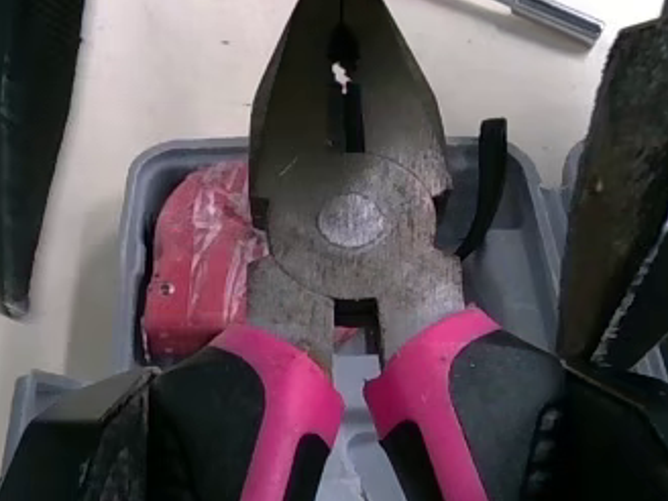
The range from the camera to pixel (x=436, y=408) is 7.8 cm.
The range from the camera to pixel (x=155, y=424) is 7.9 cm.
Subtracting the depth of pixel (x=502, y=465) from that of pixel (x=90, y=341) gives 14.6 cm.
